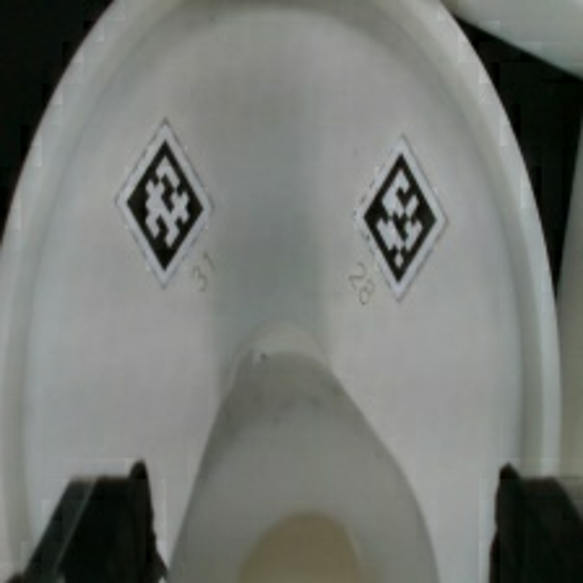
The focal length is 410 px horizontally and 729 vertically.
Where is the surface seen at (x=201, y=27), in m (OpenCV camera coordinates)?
(-0.034, -0.053, 0.150)

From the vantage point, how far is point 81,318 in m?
0.151

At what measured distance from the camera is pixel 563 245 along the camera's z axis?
6.30 inches

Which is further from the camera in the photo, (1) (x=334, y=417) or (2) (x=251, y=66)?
(2) (x=251, y=66)

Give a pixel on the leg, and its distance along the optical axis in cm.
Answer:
[308, 430], 6.3 cm

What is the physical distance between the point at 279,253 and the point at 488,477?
95 mm

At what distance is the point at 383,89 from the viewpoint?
15.4 centimetres

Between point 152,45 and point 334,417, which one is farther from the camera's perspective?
point 152,45

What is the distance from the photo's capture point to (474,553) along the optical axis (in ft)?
0.528

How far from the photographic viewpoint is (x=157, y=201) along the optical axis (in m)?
0.151

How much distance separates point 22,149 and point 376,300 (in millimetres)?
136

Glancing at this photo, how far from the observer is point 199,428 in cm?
15.4

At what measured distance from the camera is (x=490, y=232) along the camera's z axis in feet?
0.515

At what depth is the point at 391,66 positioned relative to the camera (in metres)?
0.154

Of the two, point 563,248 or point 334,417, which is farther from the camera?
point 563,248

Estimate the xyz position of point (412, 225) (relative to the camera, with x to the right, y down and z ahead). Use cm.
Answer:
(4.5, -1.3, 15.7)

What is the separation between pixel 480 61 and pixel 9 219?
175 mm

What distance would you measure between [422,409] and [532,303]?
44 millimetres
